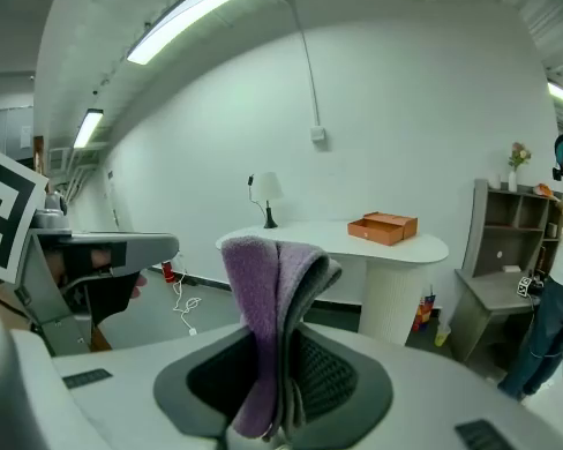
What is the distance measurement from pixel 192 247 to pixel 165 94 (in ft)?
5.79

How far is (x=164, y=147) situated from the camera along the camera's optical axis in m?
1.62

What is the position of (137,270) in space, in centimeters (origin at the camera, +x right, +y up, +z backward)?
(-12.8, -3.9, -12.4)

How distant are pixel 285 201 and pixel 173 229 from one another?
4.859 feet

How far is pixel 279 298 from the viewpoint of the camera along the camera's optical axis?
3.67 inches

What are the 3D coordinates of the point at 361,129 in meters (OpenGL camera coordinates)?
(0.489, 0.582, -0.949)

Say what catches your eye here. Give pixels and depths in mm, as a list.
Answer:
- cloth [261,316]: 90 mm

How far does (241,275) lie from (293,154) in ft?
3.87

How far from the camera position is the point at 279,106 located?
1098 millimetres

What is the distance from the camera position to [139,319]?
128.6 cm

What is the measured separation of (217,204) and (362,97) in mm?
1383

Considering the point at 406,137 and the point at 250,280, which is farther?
the point at 406,137

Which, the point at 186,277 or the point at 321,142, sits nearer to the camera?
the point at 321,142

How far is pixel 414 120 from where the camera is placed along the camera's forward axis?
31.81 inches

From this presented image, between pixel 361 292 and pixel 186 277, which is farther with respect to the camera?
pixel 186 277

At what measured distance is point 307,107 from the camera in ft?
3.39

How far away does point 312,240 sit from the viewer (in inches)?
32.38

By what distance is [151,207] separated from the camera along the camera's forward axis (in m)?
1.99
